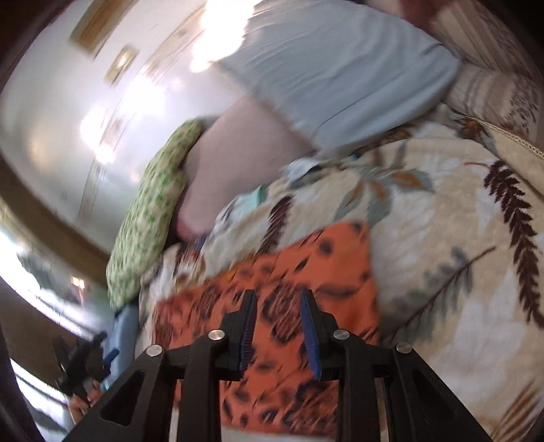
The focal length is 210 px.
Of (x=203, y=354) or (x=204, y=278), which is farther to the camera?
(x=204, y=278)

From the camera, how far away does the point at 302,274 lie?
242 millimetres

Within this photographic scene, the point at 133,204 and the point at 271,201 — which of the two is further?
the point at 133,204

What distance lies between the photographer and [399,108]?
0.228 meters

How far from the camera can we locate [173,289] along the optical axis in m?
0.541

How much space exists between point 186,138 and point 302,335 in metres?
0.642

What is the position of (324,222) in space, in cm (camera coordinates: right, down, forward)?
(7.7, -2.6, 32.1)

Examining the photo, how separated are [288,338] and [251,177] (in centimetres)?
39.4

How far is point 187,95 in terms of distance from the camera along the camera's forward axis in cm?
58.2

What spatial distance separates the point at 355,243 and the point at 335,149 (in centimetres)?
16.2

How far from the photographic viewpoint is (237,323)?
0.279 feet

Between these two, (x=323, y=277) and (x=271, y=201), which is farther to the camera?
(x=271, y=201)

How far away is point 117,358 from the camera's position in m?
0.456

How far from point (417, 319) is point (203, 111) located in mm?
839

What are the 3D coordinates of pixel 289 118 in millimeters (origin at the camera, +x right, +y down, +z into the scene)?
(25, -211, 322)

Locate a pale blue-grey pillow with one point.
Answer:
(340, 74)

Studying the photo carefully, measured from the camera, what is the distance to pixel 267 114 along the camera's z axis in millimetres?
412

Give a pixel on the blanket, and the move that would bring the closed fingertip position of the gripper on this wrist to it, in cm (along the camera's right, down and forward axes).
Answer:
[442, 238], offset (18.5, -3.7, 5.0)

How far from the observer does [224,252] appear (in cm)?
47.7
